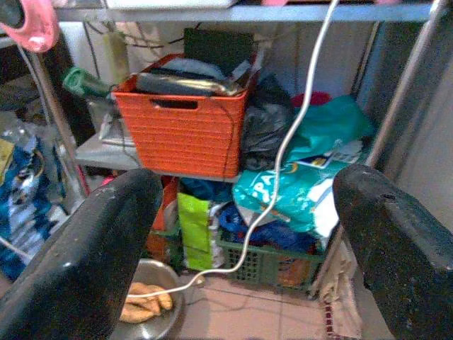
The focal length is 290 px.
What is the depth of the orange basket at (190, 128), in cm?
66.9
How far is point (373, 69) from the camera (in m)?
0.811
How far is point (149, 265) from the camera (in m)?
0.920
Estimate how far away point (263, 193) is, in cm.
63.5
